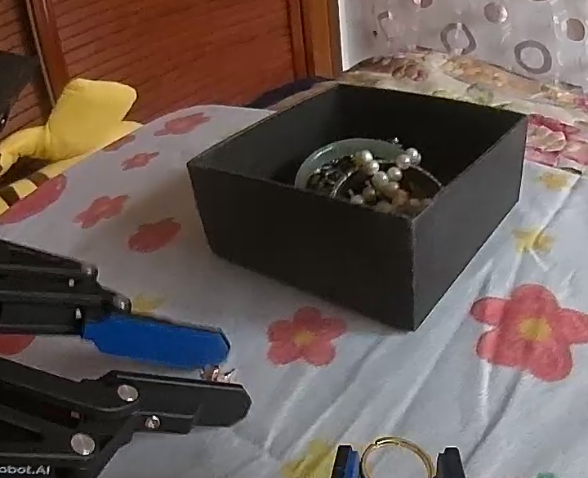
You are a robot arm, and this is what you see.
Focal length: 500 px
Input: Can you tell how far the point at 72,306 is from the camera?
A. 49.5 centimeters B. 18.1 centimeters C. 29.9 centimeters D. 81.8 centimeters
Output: B.
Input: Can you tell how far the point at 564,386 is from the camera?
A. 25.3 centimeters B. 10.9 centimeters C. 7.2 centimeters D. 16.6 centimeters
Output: D.
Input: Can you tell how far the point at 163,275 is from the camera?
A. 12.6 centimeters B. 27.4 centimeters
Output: B.
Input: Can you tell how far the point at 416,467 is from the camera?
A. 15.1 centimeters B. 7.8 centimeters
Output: A.
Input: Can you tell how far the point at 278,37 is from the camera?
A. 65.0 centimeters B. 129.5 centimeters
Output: B.
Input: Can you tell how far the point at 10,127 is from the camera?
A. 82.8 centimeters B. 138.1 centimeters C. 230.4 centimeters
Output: A.
